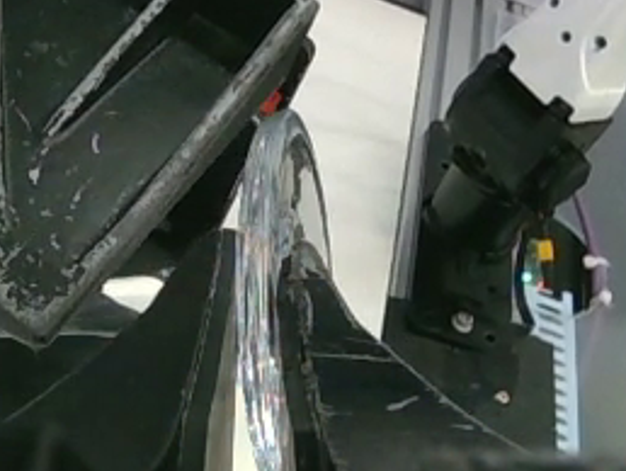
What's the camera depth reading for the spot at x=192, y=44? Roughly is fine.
177 millimetres

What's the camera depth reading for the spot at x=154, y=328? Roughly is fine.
105 millimetres

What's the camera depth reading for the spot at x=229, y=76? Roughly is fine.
175 millimetres

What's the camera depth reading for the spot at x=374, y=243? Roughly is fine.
644 millimetres

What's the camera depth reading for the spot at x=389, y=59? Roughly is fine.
779 millimetres

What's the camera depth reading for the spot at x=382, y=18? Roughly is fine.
811 millimetres

